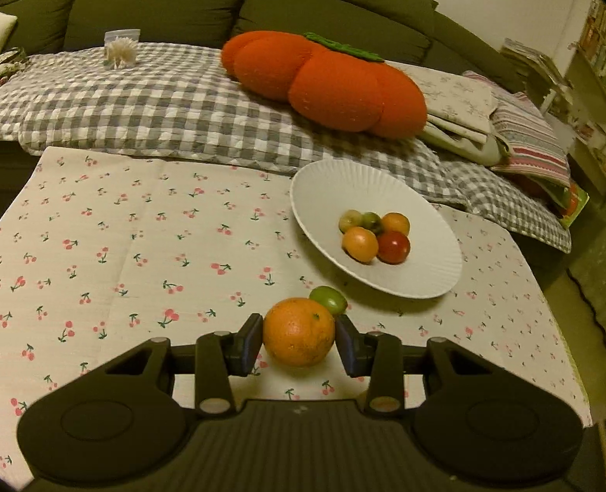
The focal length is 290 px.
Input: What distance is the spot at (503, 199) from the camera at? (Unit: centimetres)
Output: 50.3
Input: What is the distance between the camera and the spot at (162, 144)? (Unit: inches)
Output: 12.1
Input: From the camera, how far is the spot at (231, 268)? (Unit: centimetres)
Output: 24.7
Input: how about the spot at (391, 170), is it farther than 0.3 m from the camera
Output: Yes
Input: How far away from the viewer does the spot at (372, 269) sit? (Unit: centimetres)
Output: 27.2
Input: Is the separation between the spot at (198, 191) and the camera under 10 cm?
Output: No
